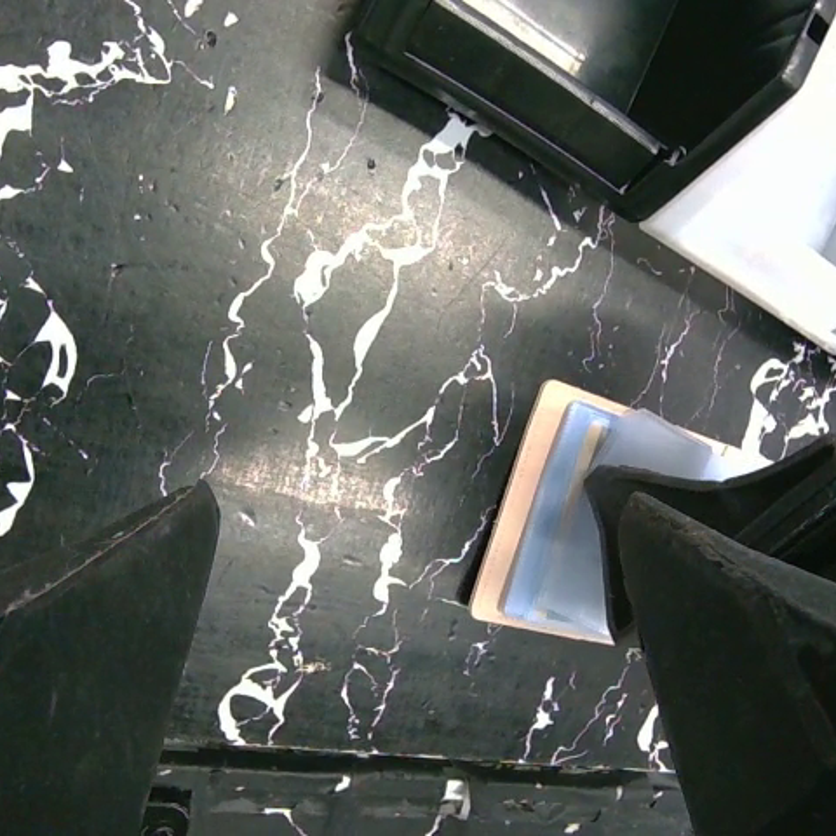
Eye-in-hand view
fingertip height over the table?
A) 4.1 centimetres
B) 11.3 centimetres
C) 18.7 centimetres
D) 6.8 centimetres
B

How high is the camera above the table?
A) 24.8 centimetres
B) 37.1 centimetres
A

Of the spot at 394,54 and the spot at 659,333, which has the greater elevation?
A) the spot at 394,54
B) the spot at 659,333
A

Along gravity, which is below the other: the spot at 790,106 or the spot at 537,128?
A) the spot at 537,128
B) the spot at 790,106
A

